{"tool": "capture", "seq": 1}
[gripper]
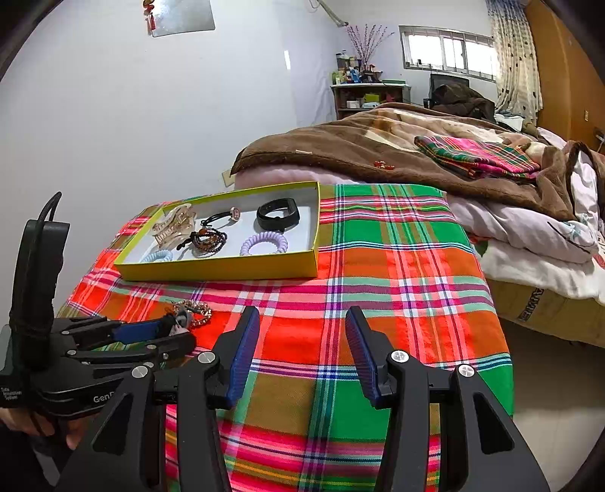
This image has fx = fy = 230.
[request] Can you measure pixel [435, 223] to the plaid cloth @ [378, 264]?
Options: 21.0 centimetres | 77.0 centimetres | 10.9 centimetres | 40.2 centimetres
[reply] 10.9 centimetres
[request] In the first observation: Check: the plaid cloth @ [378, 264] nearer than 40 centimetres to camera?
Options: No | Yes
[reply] Yes
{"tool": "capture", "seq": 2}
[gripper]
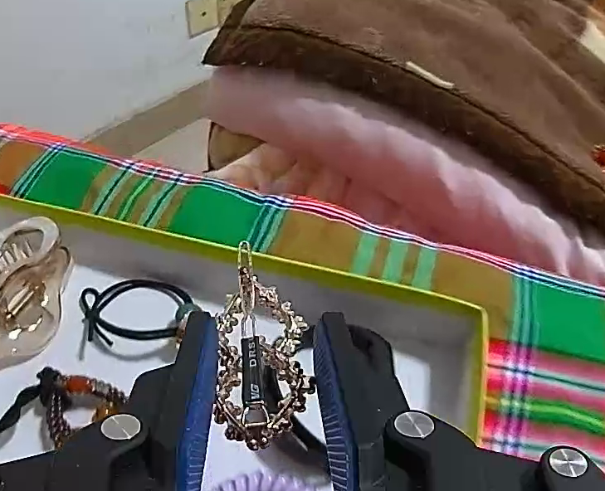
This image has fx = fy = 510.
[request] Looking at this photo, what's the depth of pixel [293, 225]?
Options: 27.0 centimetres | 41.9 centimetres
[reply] 27.0 centimetres
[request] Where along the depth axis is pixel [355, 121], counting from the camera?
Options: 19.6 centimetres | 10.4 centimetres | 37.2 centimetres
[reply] 37.2 centimetres
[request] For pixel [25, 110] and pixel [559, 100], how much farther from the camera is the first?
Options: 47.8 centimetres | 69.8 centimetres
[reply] 47.8 centimetres
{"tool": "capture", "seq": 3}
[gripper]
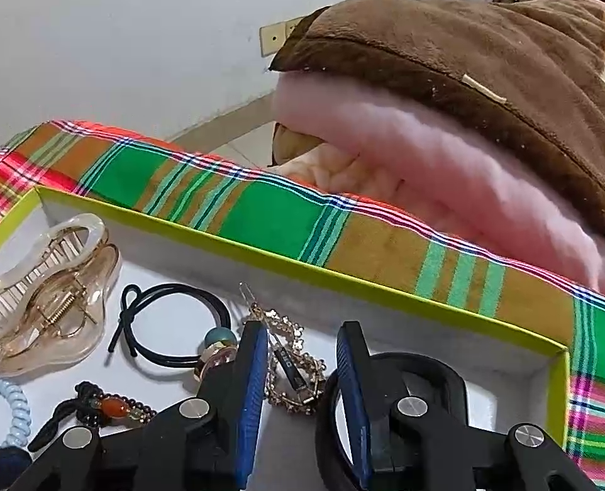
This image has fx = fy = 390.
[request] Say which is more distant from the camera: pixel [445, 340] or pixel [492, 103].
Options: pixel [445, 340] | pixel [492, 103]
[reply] pixel [492, 103]
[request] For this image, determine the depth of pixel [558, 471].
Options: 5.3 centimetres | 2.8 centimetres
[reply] 5.3 centimetres
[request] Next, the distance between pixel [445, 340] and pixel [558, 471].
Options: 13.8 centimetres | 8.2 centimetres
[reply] 8.2 centimetres
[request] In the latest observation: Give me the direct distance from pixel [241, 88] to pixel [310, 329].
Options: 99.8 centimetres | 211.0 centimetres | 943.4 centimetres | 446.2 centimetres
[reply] 99.8 centimetres
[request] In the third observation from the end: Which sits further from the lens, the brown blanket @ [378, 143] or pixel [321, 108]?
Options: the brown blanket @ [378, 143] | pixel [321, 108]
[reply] pixel [321, 108]
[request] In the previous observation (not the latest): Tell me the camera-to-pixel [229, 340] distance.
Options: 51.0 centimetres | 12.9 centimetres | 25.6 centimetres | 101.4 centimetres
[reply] 12.9 centimetres
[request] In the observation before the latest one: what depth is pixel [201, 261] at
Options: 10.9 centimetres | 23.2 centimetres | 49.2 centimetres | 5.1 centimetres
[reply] 23.2 centimetres
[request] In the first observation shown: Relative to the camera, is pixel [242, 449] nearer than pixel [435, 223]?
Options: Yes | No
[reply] Yes
